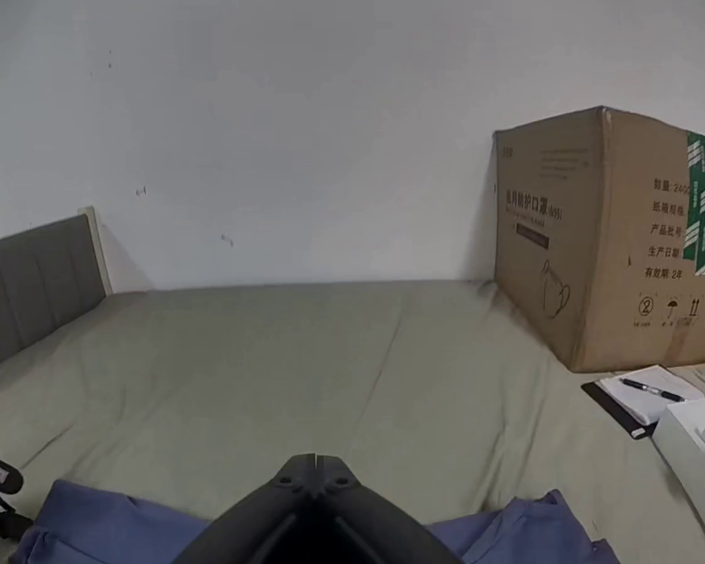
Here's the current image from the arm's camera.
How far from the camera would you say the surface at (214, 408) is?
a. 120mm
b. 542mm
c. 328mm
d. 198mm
b
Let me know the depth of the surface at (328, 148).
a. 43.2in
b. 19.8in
a
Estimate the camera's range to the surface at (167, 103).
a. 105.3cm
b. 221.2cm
a
